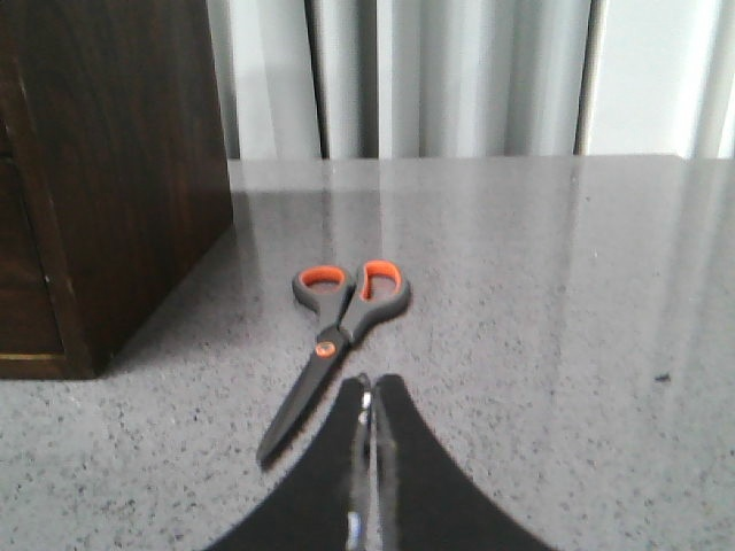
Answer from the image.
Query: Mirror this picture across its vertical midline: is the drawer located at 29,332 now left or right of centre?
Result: right
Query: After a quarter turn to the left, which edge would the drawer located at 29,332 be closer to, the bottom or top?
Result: bottom
